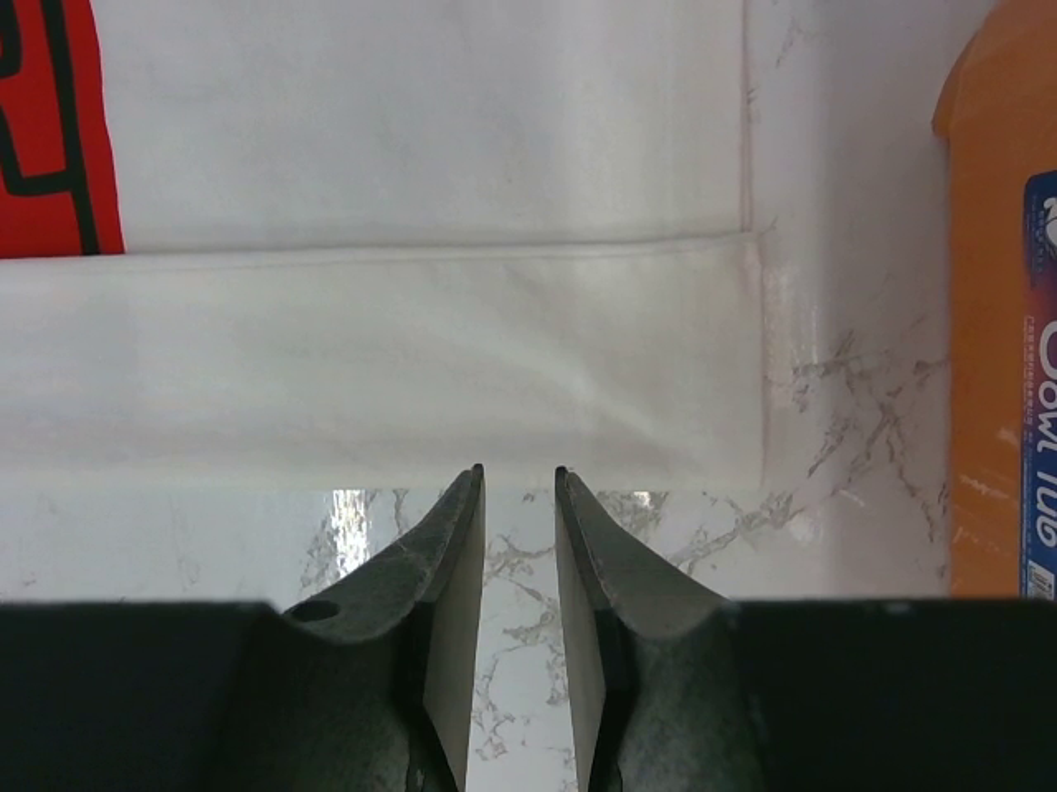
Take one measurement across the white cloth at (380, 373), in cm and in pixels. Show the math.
True size: about 8.6 cm
Edges: (377, 250), (383, 483)
Apparent size = sqrt((383 - 377)^2 + (483 - 250)^2) = 233 px
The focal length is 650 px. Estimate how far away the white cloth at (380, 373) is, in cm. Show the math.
Depth = focal length * true size / apparent size = 650 * 8.6 / 233 = 24.0 cm
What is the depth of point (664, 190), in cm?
22.3
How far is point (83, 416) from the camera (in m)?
0.24
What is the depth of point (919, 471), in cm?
23.4
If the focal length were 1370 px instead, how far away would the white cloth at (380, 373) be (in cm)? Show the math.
Depth = focal length * true size / apparent size = 1370 * 8.6 / 233 = 50.6 cm
